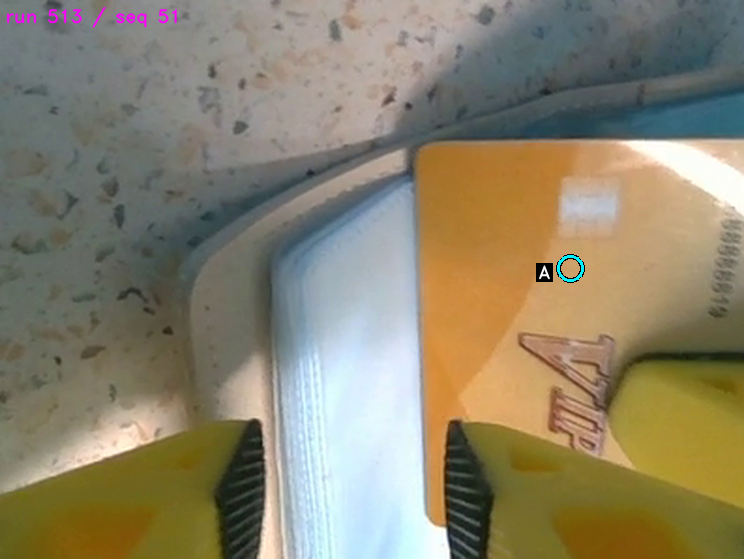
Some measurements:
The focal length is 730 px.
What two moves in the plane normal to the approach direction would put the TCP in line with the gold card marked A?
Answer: Jog 3.5 cm right and 0.8 cm up.
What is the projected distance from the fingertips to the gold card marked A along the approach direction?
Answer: About 3.3 cm along the axis.
